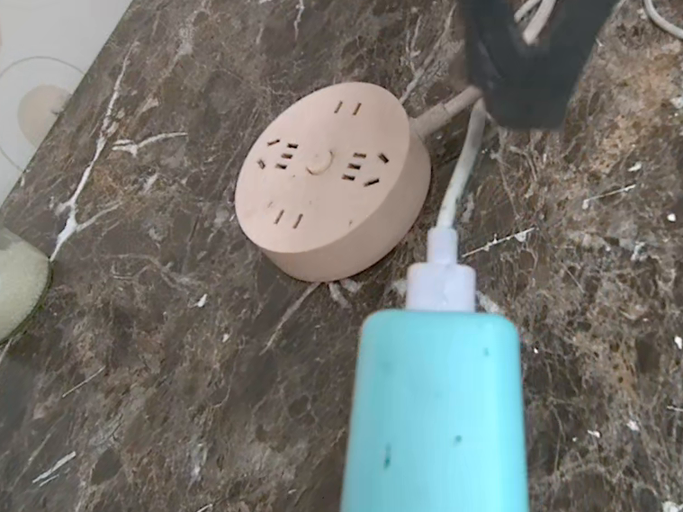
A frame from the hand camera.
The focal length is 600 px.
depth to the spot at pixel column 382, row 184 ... 28.2 cm
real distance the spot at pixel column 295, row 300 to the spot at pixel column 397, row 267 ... 5.6 cm
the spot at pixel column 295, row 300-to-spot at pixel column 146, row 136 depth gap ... 14.4 cm
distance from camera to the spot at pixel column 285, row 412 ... 28.7 cm
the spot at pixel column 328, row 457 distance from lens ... 26.6 cm
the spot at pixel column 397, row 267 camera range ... 29.3 cm
